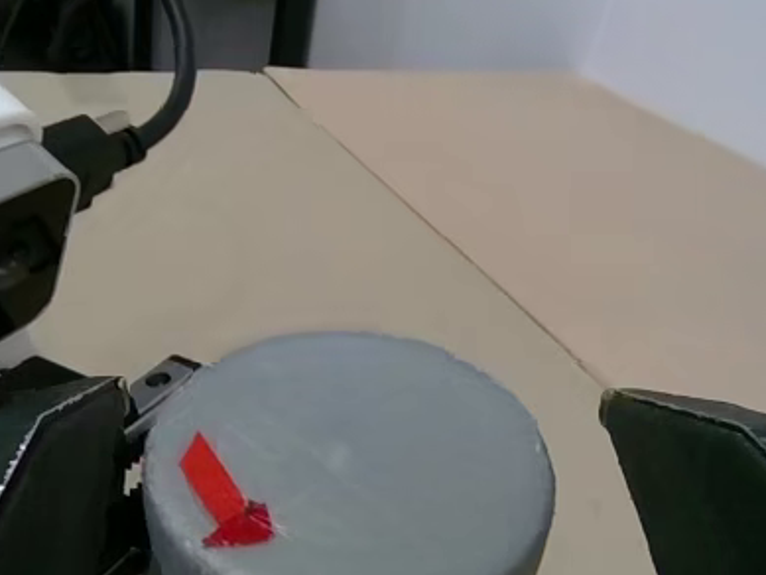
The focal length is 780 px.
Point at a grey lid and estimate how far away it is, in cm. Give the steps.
Location: (394, 467)
Edge pixels: (146, 501), (552, 501)
Size in the image = 552 - 146 = 406 px
True size: about 4.5 cm
Distance from the camera = focal length * true size / size in the image = 780 * 4.5 / 406 = 8.6 cm
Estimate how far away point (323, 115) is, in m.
0.64
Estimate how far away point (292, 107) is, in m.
0.66
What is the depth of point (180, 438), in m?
0.09
